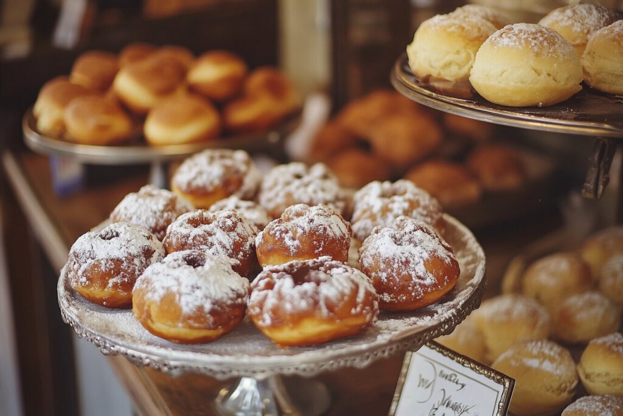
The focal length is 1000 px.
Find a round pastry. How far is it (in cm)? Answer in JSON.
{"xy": [311, 302], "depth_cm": 61.2}
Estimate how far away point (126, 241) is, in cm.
67.8
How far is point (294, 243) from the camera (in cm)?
67.1
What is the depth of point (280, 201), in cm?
78.6
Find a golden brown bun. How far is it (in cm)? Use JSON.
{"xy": [526, 67], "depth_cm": 67.1}
